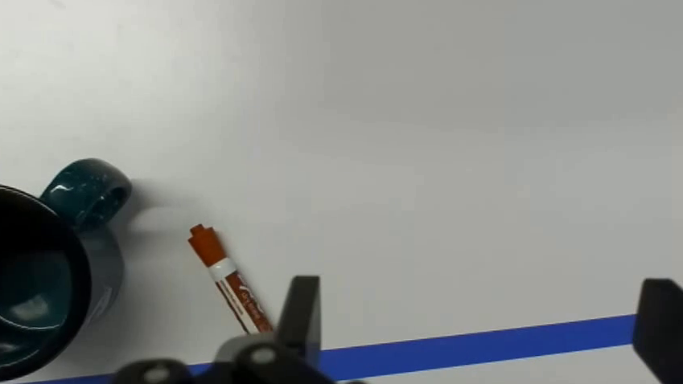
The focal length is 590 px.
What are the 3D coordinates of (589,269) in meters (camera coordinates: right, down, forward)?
(0.192, 0.060, 0.448)

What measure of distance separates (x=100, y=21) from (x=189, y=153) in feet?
0.341

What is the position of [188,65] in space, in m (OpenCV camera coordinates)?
(-0.104, -0.086, 0.417)

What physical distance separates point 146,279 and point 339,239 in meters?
0.136

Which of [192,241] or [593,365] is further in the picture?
[593,365]

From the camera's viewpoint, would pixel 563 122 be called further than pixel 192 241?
Yes

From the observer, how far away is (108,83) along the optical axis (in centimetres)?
41.0

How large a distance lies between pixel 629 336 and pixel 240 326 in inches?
11.88

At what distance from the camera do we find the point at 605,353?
1.471 feet

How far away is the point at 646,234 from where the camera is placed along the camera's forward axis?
1.490 ft

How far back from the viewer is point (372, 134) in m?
0.430

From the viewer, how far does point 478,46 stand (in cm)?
44.1

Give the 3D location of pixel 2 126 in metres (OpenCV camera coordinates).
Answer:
(-0.222, -0.042, 0.401)

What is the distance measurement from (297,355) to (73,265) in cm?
24.0

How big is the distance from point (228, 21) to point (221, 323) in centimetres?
21.1

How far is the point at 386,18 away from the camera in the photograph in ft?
1.423

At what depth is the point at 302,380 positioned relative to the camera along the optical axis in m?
0.106

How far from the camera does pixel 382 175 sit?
430 mm

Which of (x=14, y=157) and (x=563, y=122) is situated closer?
(x=14, y=157)

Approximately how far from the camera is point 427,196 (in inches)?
17.07

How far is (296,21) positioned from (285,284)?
0.612 ft
